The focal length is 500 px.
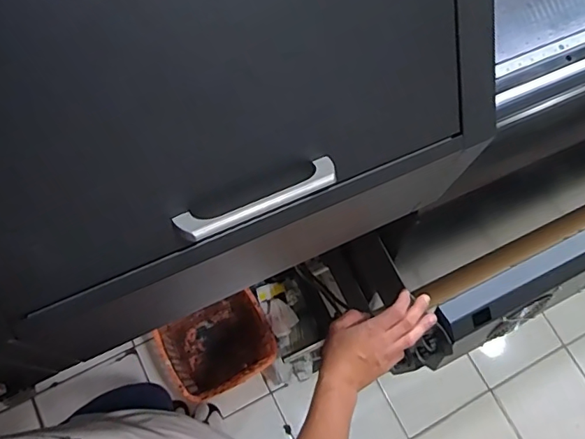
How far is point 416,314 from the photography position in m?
0.700

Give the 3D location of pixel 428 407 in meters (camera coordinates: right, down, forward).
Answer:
(0.418, 0.582, 1.556)

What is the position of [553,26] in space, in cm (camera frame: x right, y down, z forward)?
(35.6, -26.4, 68.7)

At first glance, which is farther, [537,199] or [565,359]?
[565,359]

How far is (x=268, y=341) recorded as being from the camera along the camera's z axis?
1.331 m

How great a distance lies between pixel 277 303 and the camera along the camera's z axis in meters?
1.418

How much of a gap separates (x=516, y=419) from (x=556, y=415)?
13.0 cm

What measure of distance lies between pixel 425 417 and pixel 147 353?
2.866 feet

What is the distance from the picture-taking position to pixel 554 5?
702 millimetres

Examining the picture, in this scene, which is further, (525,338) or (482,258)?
(525,338)

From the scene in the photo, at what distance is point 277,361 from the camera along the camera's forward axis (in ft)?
4.523

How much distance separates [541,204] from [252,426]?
3.303 feet

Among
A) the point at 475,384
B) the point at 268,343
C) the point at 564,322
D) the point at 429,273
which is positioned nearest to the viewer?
the point at 429,273

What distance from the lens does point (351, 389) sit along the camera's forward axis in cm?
65.8

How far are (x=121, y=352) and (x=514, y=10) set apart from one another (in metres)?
1.357

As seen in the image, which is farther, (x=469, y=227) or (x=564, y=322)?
(x=564, y=322)

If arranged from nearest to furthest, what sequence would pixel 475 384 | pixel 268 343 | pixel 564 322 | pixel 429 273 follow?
pixel 429 273, pixel 268 343, pixel 475 384, pixel 564 322

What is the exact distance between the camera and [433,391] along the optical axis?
1575 mm

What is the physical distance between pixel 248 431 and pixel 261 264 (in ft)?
3.796

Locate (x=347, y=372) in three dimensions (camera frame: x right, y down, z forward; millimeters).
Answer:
(72, 203, 669)

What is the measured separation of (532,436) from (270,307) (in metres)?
0.974

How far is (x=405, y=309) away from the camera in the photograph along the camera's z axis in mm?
692

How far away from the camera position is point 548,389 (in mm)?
1691
